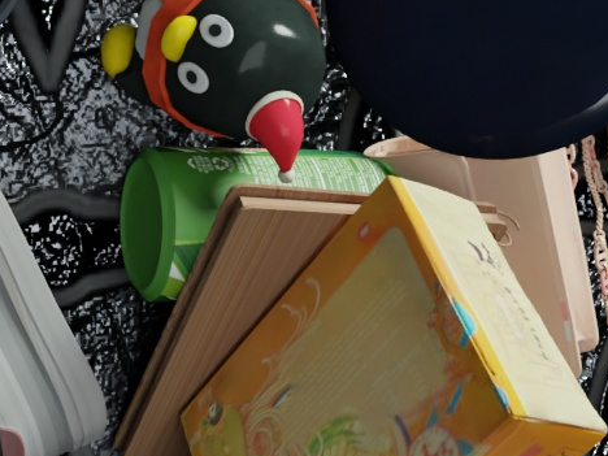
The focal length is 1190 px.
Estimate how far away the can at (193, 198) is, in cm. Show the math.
Opposite edges: (136, 290), (376, 159)
Real span ≈ 15.1 cm
Span in the image = √((376 − 136)² + (290 − 159)²) = 273 px
Distance = focal length × real span / span in the image = 1190 × 15.1 / 273 = 65.8 cm
